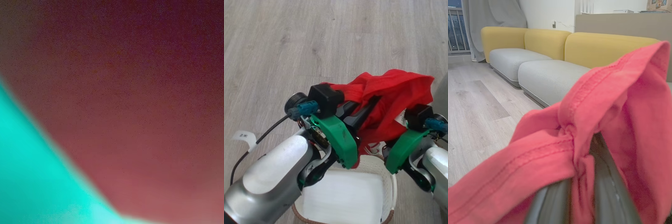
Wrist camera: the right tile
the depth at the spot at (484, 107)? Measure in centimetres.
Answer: 152.9 centimetres
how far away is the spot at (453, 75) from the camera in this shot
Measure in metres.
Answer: 2.426 metres
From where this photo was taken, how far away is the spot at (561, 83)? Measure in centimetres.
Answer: 113.3 centimetres
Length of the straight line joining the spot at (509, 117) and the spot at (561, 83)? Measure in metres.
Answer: 0.544 metres
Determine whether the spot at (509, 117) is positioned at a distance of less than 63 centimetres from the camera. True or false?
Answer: false
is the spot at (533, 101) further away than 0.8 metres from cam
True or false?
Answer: true
